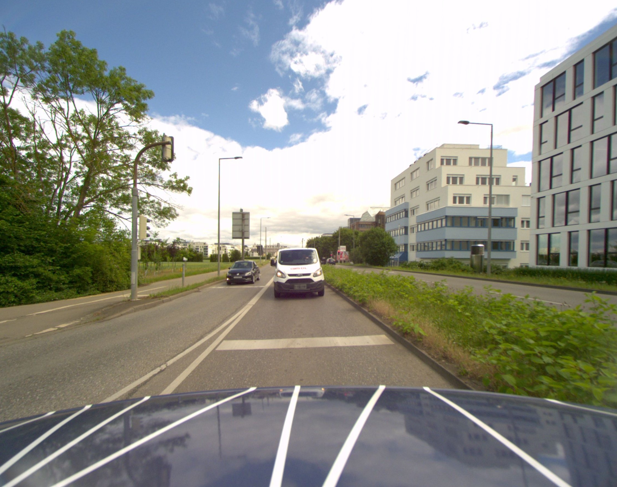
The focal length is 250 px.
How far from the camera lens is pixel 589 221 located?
2123 cm

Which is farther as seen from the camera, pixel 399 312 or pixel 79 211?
pixel 79 211

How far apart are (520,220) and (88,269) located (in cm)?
5404

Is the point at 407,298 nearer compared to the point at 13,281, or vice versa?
the point at 407,298

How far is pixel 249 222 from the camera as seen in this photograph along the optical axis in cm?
3251

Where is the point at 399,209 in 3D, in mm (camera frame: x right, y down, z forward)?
(19906, -7467, 57125)

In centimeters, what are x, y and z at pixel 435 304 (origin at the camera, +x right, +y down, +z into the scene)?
(312, 153, 622)

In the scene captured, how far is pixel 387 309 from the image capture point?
6.49m

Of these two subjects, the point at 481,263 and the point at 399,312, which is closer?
the point at 399,312

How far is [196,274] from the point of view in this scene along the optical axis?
3131cm

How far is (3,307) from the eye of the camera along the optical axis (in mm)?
8288

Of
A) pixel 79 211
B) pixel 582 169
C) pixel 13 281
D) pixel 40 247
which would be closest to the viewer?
pixel 13 281

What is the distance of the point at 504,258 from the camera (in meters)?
41.4

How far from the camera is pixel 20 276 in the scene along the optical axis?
8868mm

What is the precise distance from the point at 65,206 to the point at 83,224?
250 centimetres

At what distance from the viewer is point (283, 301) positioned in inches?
375

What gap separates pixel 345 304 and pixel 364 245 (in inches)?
1289

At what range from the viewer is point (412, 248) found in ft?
172

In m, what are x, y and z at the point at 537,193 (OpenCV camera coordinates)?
(22.01, -4.69, 25.56)

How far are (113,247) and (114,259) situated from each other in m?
0.96

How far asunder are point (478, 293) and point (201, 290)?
13.0m

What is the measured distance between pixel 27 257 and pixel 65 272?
1376 millimetres

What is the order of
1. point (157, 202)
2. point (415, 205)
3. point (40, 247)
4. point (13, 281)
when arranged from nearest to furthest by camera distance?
point (13, 281) < point (40, 247) < point (157, 202) < point (415, 205)
